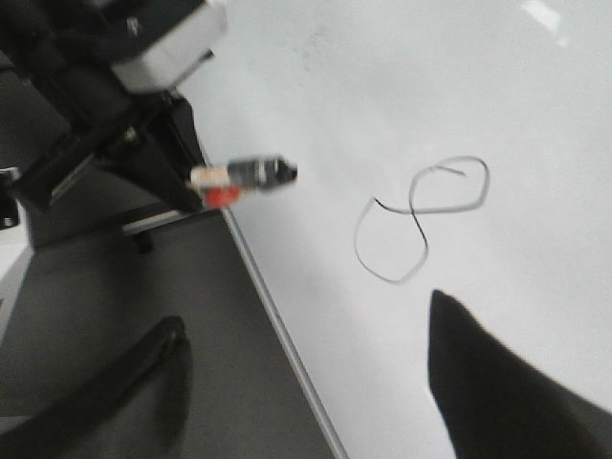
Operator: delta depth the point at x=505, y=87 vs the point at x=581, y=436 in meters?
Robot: 0.329 metres
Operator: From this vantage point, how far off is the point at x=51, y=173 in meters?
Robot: 0.257 metres
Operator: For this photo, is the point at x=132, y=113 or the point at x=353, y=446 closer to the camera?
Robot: the point at x=132, y=113
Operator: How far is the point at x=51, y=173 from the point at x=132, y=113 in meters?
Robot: 0.055 metres
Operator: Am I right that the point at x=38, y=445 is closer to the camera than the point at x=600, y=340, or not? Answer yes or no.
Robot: yes
